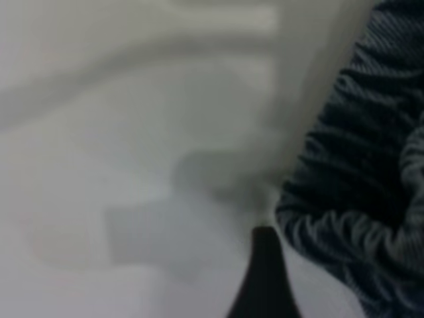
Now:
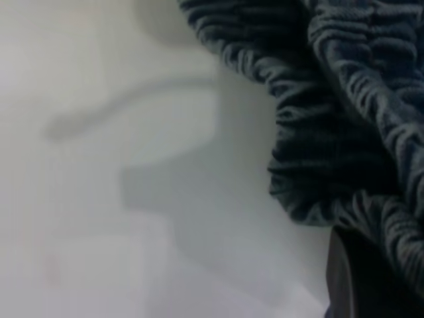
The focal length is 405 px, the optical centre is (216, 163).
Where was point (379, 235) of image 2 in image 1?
on the gripper
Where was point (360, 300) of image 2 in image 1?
on the gripper
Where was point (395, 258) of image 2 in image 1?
on the gripper
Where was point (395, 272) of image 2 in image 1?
on the gripper
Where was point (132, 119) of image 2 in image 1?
out of view
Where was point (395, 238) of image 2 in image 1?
on the gripper
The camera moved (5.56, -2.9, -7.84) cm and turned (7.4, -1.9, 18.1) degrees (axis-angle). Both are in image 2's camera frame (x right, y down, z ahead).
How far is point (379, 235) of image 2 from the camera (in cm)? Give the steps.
Same point in image 1: it moves with the camera, so can't triangulate
Depth ≈ 10.9 cm
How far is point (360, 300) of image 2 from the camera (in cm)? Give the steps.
Same point in image 1: it moves with the camera, so can't triangulate
Depth ≈ 8.7 cm
